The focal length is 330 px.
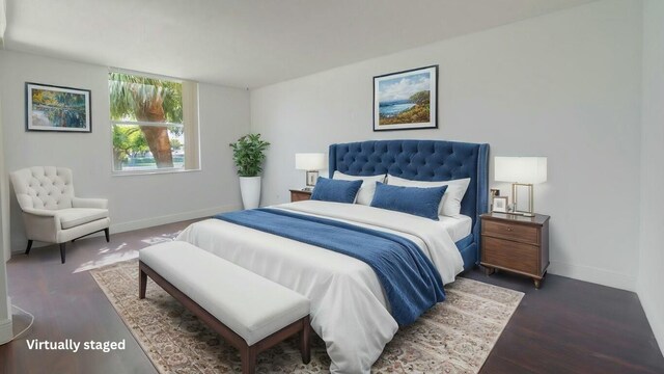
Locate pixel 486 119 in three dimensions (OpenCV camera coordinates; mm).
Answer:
(1655, -719, 3576)

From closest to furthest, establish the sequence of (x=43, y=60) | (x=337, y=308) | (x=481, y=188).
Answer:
(x=337, y=308) < (x=481, y=188) < (x=43, y=60)

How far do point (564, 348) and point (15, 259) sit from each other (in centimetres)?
536

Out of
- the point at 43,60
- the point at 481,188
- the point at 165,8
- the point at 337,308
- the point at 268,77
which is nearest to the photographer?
the point at 337,308

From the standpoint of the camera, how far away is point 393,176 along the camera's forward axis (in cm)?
418

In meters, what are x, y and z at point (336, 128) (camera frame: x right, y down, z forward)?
(0.07, -0.89, 5.05)

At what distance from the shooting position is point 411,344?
2102mm

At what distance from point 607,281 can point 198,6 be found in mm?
4320

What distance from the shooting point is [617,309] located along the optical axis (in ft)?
8.34

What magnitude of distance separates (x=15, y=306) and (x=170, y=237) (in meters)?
2.14

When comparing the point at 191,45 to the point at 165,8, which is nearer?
the point at 165,8

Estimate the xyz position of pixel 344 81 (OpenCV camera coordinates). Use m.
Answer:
(0.19, -1.54, 4.88)

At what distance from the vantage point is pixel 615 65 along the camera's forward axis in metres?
2.83

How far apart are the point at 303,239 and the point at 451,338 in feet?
3.96

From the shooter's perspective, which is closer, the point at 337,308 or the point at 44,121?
the point at 337,308

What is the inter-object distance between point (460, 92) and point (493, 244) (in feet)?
5.62

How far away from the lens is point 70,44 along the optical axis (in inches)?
149

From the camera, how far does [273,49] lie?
404cm

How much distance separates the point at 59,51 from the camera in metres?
4.04

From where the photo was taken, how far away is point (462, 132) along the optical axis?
3768 millimetres

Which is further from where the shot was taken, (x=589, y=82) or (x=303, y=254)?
(x=589, y=82)

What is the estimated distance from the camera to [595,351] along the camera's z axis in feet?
6.63

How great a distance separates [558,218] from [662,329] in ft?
4.27
